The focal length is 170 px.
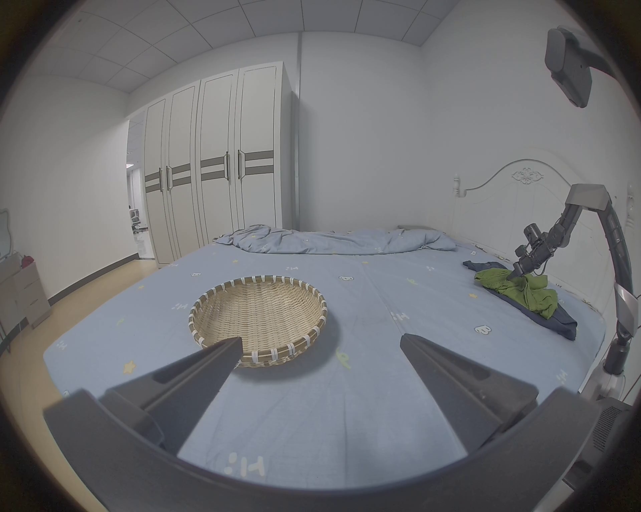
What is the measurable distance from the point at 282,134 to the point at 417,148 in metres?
1.46

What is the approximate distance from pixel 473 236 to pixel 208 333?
1672 mm

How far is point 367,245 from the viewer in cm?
93.2

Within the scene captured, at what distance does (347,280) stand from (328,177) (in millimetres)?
1462

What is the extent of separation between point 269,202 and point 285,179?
293mm

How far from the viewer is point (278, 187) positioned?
1.30 metres

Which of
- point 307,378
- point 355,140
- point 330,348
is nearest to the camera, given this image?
point 307,378

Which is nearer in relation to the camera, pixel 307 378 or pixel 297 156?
pixel 307 378

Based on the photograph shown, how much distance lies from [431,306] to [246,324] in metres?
0.50

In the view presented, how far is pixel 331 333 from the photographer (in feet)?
1.18

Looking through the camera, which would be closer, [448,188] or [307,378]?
[307,378]

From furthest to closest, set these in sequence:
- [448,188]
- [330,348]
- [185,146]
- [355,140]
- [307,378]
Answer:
[355,140] → [448,188] → [185,146] → [330,348] → [307,378]

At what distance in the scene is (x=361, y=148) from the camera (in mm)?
1627

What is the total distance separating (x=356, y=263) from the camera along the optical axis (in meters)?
0.76

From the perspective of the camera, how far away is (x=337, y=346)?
32.6 cm

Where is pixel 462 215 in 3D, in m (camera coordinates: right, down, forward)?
(1.203, -0.349, 1.192)

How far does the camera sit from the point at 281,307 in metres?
0.44

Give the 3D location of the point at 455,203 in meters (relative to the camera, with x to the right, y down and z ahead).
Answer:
(1.213, -0.478, 1.285)

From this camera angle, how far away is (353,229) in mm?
1903

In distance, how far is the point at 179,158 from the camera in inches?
46.01

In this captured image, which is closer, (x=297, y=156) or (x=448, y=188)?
(x=448, y=188)

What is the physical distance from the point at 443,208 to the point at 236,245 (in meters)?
1.87

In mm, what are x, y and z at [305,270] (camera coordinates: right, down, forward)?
(-61, 55, 693)
